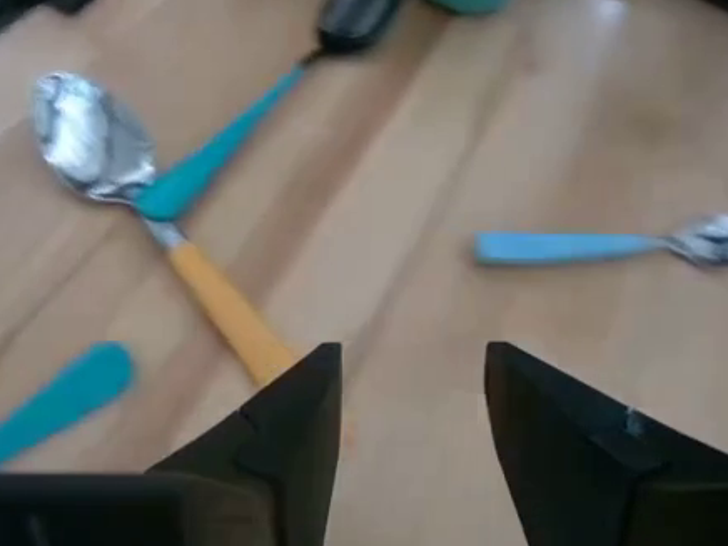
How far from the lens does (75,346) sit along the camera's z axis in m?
0.202

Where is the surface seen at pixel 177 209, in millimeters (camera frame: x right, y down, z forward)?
(-79, -27, 228)

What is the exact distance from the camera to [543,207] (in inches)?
10.63

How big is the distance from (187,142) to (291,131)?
4.9 cm

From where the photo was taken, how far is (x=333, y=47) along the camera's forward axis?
293 millimetres

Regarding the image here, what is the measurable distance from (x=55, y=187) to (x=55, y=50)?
8.3 centimetres

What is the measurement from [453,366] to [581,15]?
26.0 cm

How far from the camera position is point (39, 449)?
0.185 meters

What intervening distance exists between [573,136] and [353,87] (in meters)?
0.123

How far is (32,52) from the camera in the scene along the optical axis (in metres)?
0.262

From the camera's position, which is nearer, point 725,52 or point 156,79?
point 156,79

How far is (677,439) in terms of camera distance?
0.066m

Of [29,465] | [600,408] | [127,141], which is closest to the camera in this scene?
[600,408]

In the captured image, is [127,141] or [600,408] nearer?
[600,408]

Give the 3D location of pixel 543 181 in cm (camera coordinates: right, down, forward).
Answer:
(9.2, -4.7, 27.8)

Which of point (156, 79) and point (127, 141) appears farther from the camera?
point (156, 79)

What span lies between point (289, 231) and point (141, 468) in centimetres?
11.1

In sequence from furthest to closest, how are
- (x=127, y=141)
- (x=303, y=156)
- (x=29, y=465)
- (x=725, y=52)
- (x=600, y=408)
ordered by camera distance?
(x=725, y=52) > (x=303, y=156) > (x=127, y=141) > (x=29, y=465) > (x=600, y=408)

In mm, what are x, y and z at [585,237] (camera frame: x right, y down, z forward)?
(105, -17, 258)

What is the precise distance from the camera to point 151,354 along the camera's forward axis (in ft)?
0.675

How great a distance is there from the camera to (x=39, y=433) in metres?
0.185

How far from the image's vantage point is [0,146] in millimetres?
235

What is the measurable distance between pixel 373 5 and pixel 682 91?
19.6 cm
